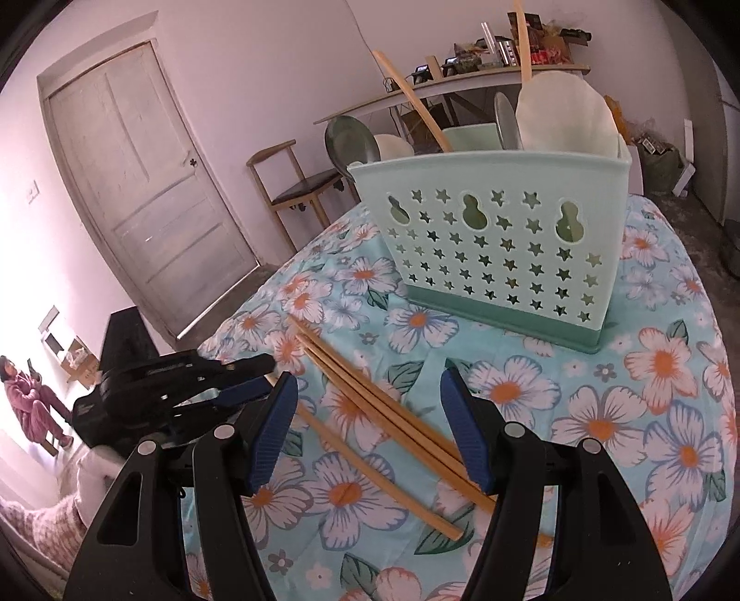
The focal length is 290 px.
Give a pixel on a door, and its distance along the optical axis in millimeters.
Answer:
[138,198], 1176 millimeters

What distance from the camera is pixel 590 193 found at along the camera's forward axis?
94mm

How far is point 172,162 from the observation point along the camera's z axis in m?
1.265

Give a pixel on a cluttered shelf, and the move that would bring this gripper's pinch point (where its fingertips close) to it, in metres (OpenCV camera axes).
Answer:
(462,77), offset (0.306, -0.764, 0.524)

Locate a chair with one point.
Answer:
(296, 184)

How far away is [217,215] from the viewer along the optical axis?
1.589 meters

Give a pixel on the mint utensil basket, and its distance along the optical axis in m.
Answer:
[500,249], 0.161 m

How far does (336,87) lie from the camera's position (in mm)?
1687

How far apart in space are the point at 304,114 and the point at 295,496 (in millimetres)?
2062

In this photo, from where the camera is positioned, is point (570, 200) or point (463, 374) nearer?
point (570, 200)

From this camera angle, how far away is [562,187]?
0.103 meters

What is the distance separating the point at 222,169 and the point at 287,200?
1.621 ft

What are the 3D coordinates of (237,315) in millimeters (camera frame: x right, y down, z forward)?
(-163, 13, 336)

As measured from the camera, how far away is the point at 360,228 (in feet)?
1.308

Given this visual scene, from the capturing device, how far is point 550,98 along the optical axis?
10.4cm

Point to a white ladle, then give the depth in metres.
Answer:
(564,115), 0.106 metres

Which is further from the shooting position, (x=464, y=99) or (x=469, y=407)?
(x=464, y=99)

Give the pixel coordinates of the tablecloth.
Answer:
[648, 407]

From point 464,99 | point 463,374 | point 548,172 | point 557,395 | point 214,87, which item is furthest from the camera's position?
point 464,99

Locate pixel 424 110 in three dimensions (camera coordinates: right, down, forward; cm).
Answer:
(4.2, -14.2, 16.8)

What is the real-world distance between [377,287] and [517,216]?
0.567 ft

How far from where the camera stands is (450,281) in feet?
0.713

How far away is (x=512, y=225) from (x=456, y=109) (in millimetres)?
2182
